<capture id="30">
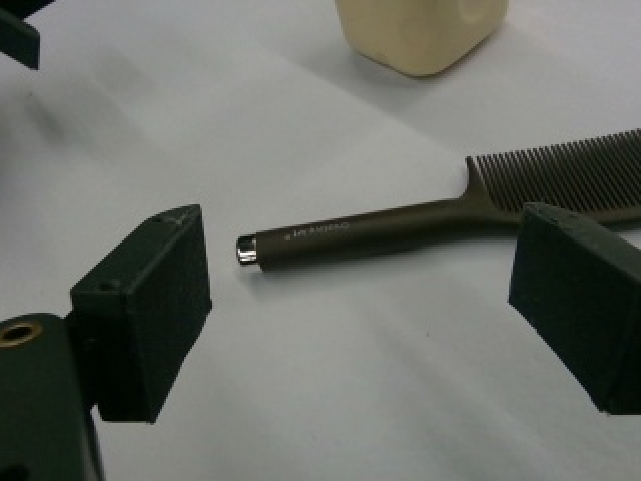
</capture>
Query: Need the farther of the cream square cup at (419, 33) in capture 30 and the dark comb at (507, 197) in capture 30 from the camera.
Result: The cream square cup
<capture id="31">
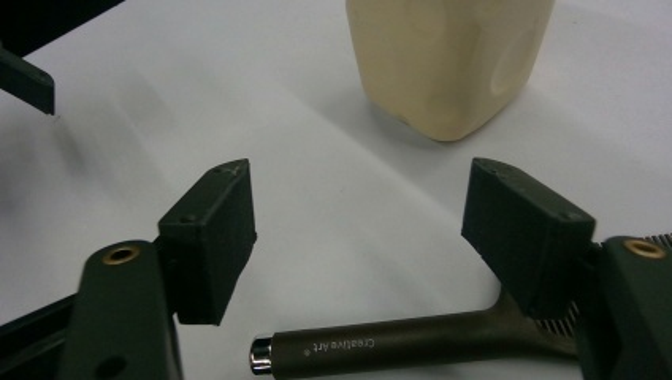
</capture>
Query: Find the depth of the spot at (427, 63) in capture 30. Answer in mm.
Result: About 242 mm
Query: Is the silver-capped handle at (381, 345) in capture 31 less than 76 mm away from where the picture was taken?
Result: No
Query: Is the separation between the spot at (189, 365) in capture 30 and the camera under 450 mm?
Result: Yes
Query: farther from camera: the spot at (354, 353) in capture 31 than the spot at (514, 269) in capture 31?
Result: Yes
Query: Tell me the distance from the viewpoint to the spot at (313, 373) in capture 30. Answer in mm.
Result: About 177 mm
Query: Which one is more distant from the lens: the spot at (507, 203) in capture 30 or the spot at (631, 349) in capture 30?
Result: The spot at (507, 203) in capture 30
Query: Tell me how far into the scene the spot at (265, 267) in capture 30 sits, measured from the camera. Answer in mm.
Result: About 195 mm
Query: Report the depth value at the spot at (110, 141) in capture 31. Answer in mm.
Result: About 268 mm
